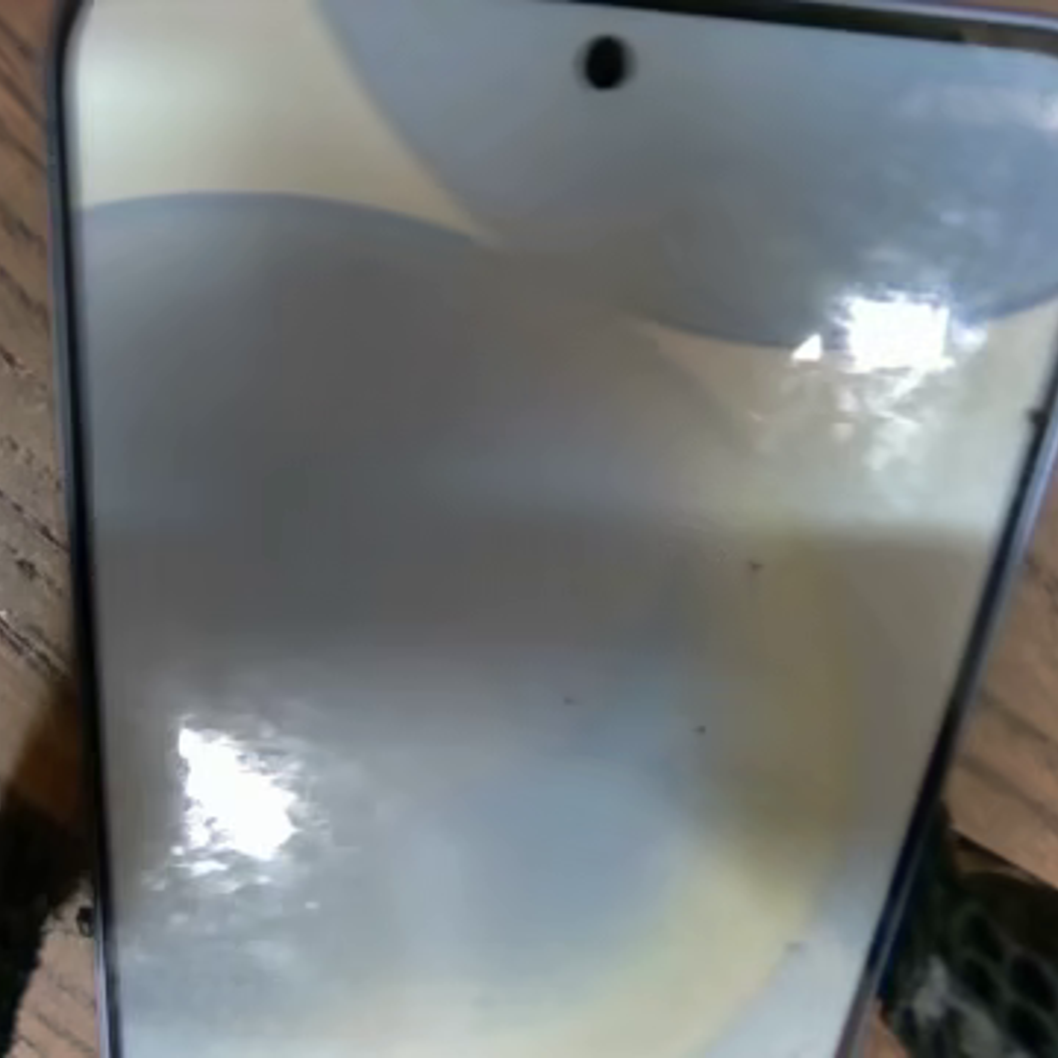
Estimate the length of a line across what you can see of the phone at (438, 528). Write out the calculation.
True size ≈ 8.7 cm
Edges: (72, 528), (1033, 528)
Apparent size = 1033 - 72 = 961 px
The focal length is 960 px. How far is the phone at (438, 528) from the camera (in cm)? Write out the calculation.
Distance = focal length * true size / apparent size = 960 * 8.7 / 961 = 8.7 cm
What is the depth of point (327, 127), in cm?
7.4
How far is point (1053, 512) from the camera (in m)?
0.09
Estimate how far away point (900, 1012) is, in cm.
9.4
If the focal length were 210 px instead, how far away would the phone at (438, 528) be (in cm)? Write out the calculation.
Distance = focal length * true size / apparent size = 210 * 8.7 / 961 = 1.9 cm
